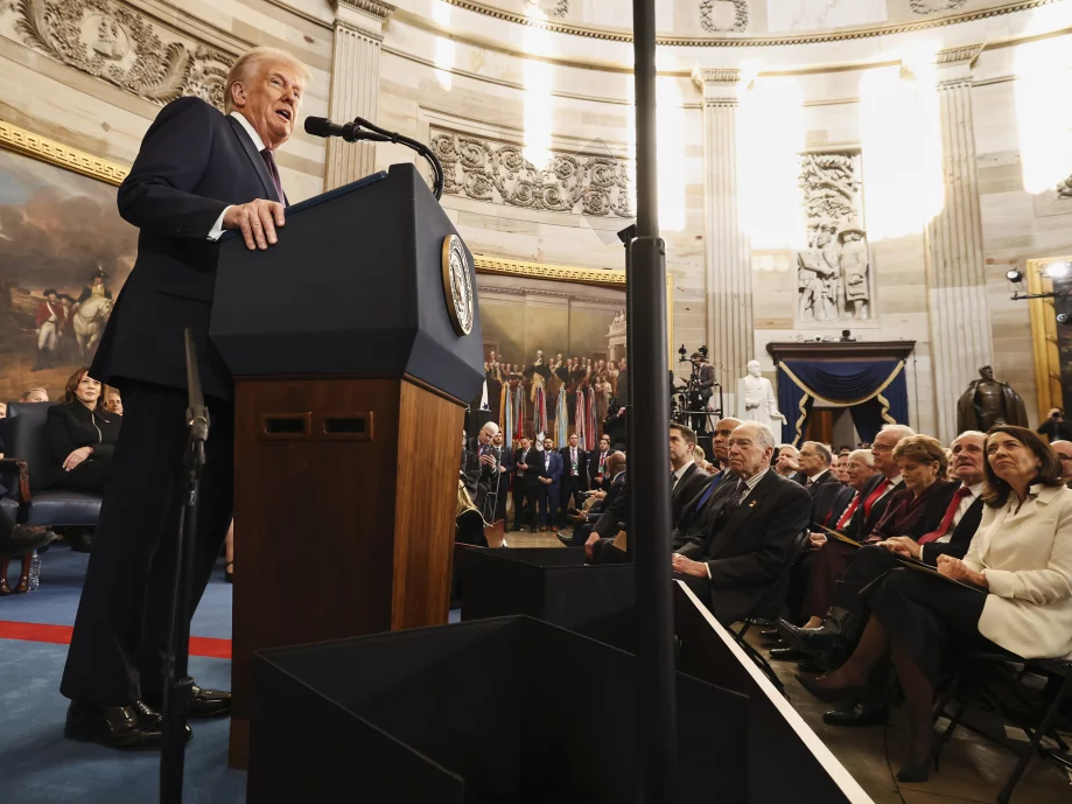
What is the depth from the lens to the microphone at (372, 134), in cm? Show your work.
Opposite edges: (307, 116), (443, 186)
True span parallel to the image plane ≈ 35.9 cm
Span in pixels = √((443 − 307)² + (186 − 116)²) = 153 px
Focal length ≈ 730 px
Distance from the camera = focal length × true span / span in pixels = 730 × 35.9 / 153 = 171.3 cm
